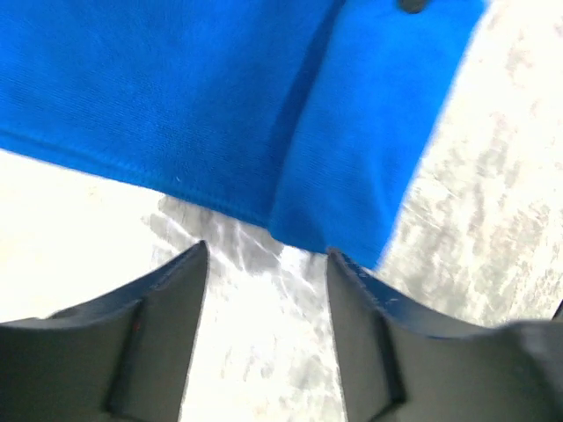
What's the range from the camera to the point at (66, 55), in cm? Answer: 16.2 centimeters
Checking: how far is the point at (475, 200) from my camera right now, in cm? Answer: 22.4 centimeters
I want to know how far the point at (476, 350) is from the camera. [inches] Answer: 1.7 inches
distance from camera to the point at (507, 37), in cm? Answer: 20.7 centimeters
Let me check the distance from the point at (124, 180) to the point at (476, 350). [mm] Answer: 175 millimeters
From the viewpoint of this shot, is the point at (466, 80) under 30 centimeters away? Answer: yes
